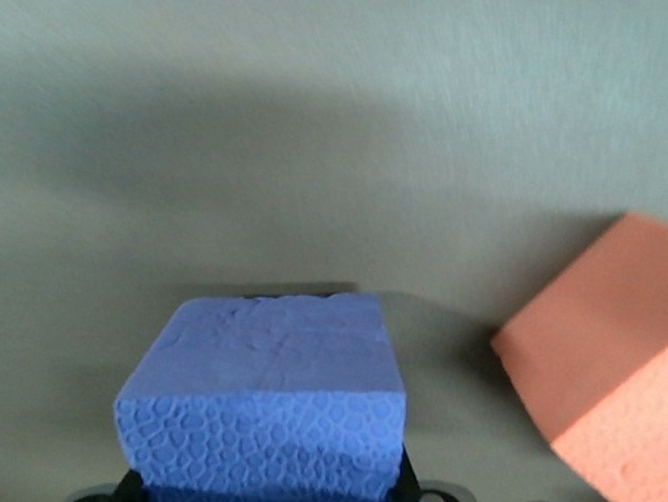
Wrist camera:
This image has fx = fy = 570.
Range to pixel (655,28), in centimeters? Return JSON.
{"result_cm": 16.1}
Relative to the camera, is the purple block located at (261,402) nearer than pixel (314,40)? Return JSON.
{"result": true}
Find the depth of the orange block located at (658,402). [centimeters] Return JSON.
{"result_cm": 12.1}
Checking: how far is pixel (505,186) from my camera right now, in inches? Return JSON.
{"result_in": 6.8}
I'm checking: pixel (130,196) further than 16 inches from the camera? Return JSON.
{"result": false}
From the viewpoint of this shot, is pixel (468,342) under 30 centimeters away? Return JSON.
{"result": true}
